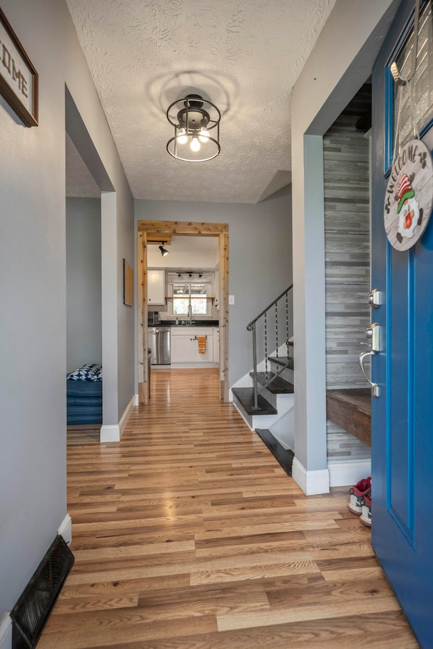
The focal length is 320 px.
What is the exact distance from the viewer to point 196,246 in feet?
21.7

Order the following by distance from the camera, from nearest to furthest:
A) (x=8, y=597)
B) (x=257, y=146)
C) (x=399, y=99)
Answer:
(x=8, y=597)
(x=399, y=99)
(x=257, y=146)

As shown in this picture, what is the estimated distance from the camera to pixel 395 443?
1092mm

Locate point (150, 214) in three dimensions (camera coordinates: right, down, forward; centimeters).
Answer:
(-81, -135, 388)

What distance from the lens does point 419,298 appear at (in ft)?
3.07

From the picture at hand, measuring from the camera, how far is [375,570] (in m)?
1.25

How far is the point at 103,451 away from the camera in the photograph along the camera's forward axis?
2.49m

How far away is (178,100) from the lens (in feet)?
6.62

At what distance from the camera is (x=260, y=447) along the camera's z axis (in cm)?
255

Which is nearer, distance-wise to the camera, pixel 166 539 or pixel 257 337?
pixel 166 539

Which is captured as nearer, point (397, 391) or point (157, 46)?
point (397, 391)

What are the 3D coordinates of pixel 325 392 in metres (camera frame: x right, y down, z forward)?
(0.65, 0.40, 1.87)

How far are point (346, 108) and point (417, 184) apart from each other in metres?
1.41

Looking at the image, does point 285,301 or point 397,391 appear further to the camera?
point 285,301

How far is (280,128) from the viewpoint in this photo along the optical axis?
7.93ft

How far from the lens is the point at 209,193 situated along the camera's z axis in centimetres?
369

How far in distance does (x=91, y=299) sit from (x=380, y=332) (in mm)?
3279

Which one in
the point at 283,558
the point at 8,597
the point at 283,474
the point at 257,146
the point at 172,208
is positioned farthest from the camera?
the point at 172,208

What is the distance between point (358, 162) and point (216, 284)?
6.02m

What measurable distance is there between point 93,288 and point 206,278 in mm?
4614

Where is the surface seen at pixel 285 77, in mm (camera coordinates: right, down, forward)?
(413, -1488, 1904)

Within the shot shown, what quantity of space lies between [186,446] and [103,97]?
8.50ft

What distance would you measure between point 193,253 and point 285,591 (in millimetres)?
6564
